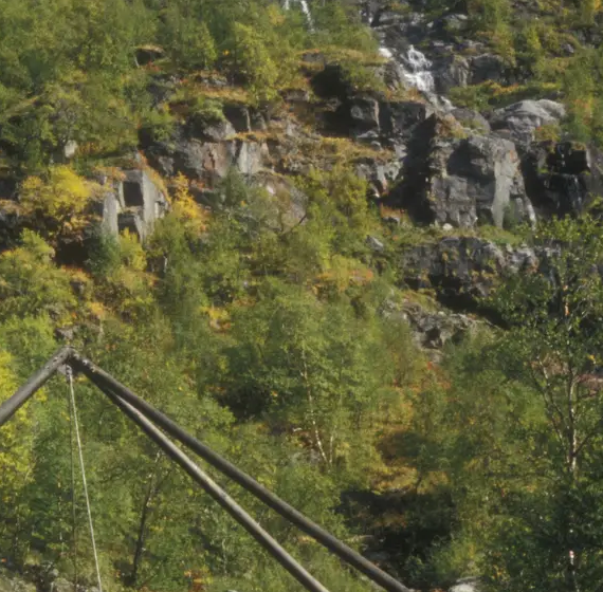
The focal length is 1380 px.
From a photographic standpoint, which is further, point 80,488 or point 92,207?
point 92,207

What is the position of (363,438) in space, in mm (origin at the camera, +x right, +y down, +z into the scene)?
(2703, 6254, 60735)

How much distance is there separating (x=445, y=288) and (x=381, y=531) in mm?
25006

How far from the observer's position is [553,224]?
46.6 metres

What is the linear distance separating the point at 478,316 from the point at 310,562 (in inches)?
1230

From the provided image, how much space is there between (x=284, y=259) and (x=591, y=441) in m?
39.0

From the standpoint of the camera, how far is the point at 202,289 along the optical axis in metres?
72.1

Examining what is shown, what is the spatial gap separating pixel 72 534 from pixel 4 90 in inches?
1583

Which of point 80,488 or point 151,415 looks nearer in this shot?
point 151,415

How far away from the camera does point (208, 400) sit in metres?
54.2

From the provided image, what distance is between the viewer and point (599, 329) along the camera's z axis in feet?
135

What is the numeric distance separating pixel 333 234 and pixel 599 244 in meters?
36.4

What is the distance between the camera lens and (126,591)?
44940 millimetres

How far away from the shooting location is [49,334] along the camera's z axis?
59.4 m

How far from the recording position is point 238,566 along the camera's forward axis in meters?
47.4

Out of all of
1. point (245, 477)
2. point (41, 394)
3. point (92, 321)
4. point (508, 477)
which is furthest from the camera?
point (92, 321)

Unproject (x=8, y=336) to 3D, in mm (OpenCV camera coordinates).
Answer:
(-12482, 1739, 58207)

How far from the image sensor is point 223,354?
64.7m

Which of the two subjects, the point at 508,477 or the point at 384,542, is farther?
the point at 384,542

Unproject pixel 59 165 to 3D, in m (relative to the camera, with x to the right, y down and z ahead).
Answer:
(-13.61, -7.36, 77.04)

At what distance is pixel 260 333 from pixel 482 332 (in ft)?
45.2

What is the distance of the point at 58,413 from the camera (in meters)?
50.0

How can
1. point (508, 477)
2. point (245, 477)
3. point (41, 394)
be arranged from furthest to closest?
1. point (41, 394)
2. point (508, 477)
3. point (245, 477)
